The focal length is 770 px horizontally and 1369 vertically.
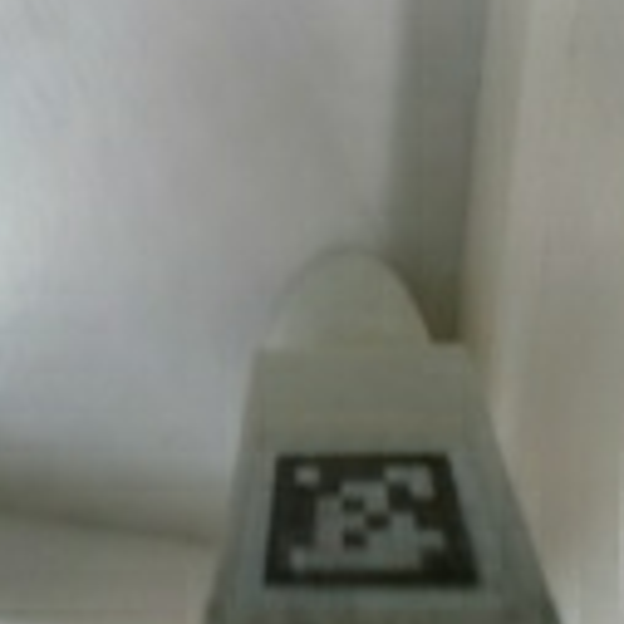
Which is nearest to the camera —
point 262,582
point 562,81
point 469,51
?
point 262,582

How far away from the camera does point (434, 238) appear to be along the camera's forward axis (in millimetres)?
143

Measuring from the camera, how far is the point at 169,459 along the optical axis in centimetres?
14.8

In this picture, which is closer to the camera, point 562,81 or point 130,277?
point 562,81

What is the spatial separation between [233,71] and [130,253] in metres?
0.027

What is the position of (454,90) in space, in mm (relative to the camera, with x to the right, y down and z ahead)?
(25, -22, 139)

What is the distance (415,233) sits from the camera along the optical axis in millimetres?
142

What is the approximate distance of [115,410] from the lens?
14.6cm

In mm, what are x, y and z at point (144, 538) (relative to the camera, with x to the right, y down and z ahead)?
(-32, 25, 149)

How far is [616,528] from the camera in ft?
0.401

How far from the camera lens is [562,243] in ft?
0.381

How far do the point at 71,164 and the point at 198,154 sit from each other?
0.023 meters

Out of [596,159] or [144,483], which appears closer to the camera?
[596,159]

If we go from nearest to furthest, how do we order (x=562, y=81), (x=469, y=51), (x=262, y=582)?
(x=262, y=582) < (x=562, y=81) < (x=469, y=51)

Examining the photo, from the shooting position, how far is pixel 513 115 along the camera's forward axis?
4.54 inches

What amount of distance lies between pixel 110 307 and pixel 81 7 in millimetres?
30

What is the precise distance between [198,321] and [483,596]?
0.271 ft

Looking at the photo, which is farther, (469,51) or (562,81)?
(469,51)

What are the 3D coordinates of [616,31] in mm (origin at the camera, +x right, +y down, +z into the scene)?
(43, -22, 112)

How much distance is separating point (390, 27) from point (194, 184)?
0.038m

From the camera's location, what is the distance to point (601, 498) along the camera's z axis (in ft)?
0.399

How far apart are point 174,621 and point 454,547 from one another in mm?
70

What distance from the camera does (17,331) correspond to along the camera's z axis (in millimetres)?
144
